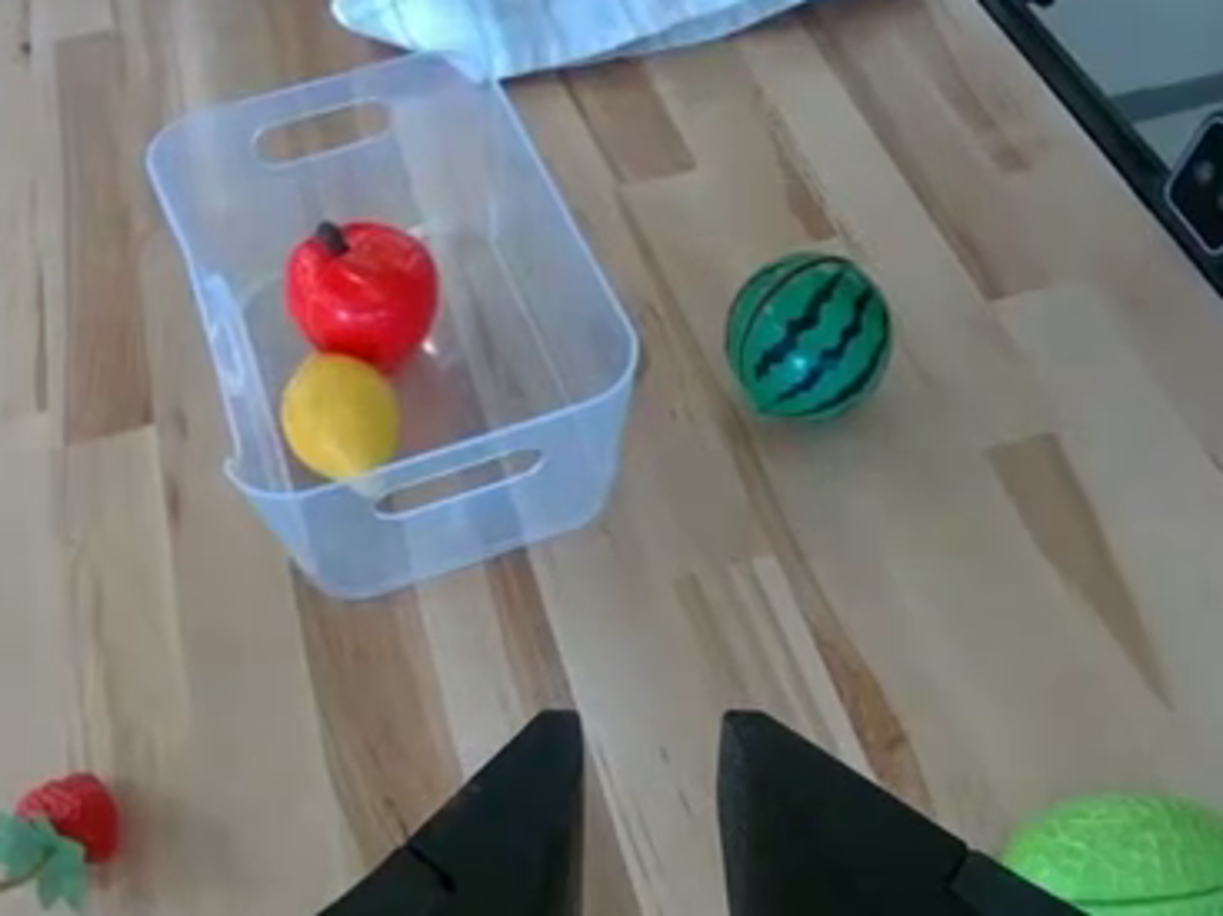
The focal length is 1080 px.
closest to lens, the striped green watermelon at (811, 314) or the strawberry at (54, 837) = The strawberry.
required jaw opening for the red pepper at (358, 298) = 5.7 centimetres.
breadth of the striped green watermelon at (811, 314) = 6.0 centimetres.
